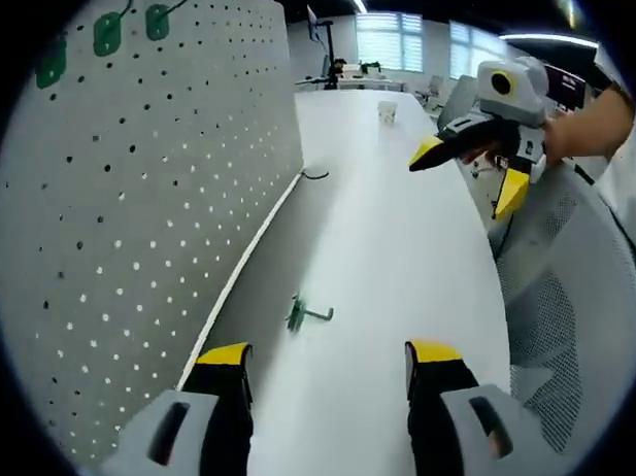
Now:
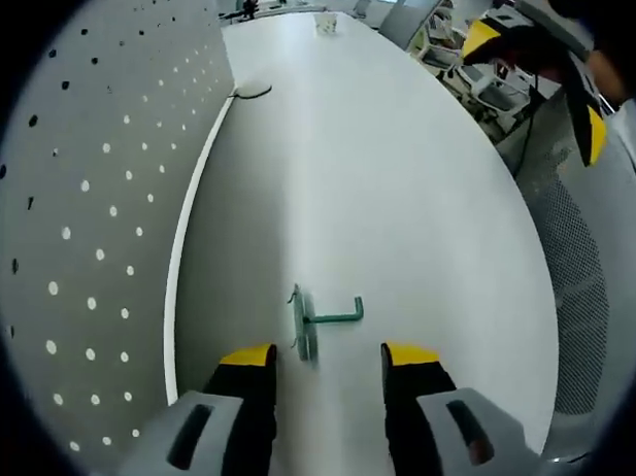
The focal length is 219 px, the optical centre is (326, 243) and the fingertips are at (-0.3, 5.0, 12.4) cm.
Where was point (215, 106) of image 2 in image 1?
[285, 180]
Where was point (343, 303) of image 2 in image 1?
[323, 308]
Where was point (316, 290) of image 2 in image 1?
[314, 297]
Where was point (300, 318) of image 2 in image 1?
[295, 304]
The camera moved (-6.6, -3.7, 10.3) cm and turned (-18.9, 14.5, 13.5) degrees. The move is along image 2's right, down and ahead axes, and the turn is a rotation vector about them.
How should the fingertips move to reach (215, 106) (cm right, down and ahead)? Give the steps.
In image 1: (285, 180)
Lens distortion: too large to triangulate
Depth ≈ 19.6 cm
Right of the camera ≈ -13.1 cm
Down from the camera ≈ -16.1 cm
Offset = (right, down, depth) − fingertips = (-13.1, -16.1, 19.6) − (-0.3, 5.0, 12.4) = (-12.8, -21.1, 7.2) cm
Is that point where the fingertips would close? no
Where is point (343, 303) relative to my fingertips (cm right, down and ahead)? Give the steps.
In image 1: (323, 308)
Lens distortion: small
Corrected for the turn = (323, 308) rotated by (18.9, -14.5, -13.5) degrees = (274, 240)
Parallax in x = 274 − 343 = -69 px
Pixels from centre = 274 − 326 = -52 px
Depth = (focal length × move right − pixels from centre × move ahead) ÷ parallax = (219 × (-6.6) − (-52) × 10.3) ÷ (-69) = (-1445.4 − (-535.6)) ÷ (-69) = -909.8 ÷ (-69) = 13.2 cm
Right of the camera ≈ 1.1 cm
Down from the camera ≈ 3.8 cm
Offset = (right, down, depth) − fingertips = (1.1, 3.8, 13.2) − (-0.3, 5.0, 12.4) = (1.4, -1.2, 0.8) cm
Is that point where the fingertips would close? maybe
